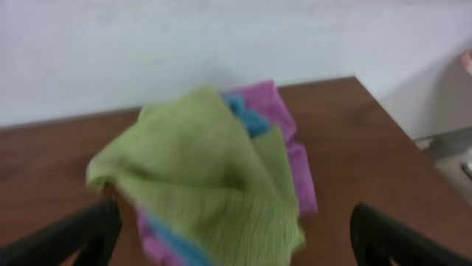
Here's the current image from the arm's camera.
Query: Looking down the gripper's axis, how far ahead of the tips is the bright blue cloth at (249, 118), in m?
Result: 0.171 meters
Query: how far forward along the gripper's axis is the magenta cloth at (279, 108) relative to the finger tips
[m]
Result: 0.248 meters
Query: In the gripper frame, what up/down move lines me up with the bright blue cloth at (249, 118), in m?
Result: down 0.024 meters
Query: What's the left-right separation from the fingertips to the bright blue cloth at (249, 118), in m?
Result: right 0.016 meters
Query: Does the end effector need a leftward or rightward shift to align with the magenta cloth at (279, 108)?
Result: right
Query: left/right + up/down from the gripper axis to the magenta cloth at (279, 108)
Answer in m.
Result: right 0.062 meters, down 0.038 meters
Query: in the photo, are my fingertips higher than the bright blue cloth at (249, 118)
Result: no
